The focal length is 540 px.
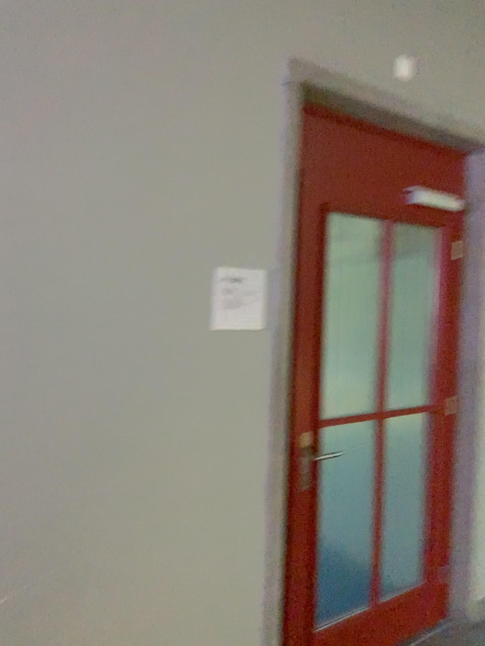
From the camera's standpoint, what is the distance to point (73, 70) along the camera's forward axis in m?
1.48

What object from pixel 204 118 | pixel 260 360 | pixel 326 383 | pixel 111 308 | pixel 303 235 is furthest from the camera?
pixel 326 383

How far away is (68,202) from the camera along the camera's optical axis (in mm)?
1483

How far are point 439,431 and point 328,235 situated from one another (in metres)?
1.17

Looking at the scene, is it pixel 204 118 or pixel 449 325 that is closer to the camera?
pixel 204 118

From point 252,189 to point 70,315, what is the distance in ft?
2.50

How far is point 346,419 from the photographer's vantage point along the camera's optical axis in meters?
2.28

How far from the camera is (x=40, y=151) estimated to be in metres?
1.43

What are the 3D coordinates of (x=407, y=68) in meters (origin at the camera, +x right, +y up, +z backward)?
(0.71, 1.06, -2.30)

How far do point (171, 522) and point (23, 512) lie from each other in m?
0.47

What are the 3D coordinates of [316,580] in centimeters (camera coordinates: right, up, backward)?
(30, -108, -218)

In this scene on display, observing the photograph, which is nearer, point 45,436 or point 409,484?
point 45,436

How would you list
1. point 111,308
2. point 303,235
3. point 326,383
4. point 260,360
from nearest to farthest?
point 111,308 → point 260,360 → point 303,235 → point 326,383

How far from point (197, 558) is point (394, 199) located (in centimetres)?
167

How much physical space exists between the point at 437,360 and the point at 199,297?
164cm

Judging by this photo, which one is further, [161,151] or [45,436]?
[161,151]

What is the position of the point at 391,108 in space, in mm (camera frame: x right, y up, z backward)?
(618, 856, -2211)

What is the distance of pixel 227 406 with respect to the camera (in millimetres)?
1827

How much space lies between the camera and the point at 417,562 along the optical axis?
278 centimetres

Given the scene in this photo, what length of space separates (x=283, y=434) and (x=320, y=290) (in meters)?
0.58

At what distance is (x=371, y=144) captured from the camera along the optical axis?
2309 mm

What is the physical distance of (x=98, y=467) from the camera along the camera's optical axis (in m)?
1.56

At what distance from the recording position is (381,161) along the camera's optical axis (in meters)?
2.35
